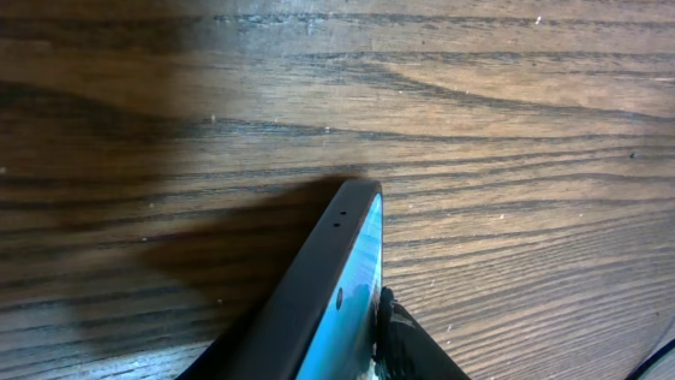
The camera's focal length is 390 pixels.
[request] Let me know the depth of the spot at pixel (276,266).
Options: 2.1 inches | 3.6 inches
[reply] 3.6 inches
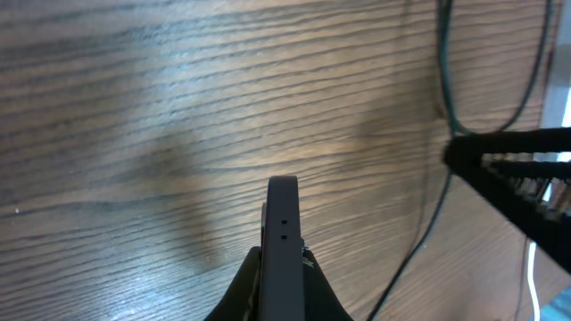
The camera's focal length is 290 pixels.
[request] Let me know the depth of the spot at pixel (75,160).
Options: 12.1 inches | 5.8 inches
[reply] 5.8 inches
